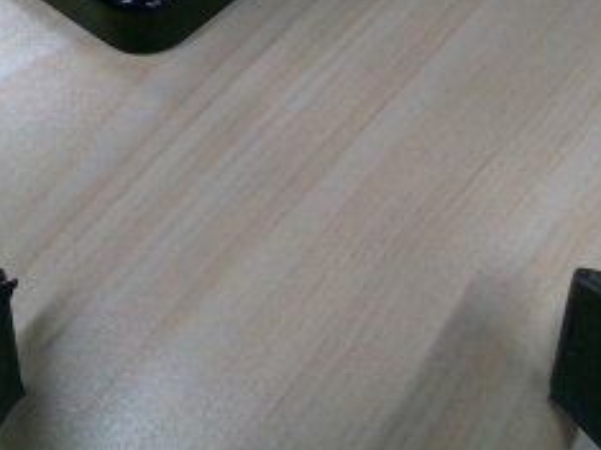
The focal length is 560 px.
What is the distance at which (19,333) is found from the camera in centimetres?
9.5

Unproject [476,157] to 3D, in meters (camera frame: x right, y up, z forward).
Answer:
(0.038, 0.015, 0.128)

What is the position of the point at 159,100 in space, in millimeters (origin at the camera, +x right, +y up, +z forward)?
(-32, 28, 125)

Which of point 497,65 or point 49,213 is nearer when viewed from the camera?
point 49,213

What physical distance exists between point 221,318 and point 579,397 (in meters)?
0.059

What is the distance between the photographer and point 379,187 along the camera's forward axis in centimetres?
12.1

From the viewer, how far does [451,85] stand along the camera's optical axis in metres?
0.137

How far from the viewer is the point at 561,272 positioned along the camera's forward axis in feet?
0.382

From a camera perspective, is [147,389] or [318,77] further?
[318,77]

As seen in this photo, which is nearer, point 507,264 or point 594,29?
point 507,264

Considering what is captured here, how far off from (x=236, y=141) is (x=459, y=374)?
0.065m

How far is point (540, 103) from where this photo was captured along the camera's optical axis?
13.7cm

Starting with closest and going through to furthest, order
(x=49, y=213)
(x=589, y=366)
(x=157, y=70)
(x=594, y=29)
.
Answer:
(x=589, y=366) < (x=49, y=213) < (x=157, y=70) < (x=594, y=29)

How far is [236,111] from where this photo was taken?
0.126m

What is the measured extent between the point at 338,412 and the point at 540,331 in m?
0.042

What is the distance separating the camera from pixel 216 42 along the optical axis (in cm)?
13.5

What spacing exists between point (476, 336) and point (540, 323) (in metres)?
0.013

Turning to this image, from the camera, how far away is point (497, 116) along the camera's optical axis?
0.134 m

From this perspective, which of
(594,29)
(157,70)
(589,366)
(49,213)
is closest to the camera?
(589,366)

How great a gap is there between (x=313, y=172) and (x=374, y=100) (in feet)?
0.083

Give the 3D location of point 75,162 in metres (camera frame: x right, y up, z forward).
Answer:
(-0.048, 0.014, 0.115)

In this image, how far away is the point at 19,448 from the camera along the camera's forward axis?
86mm
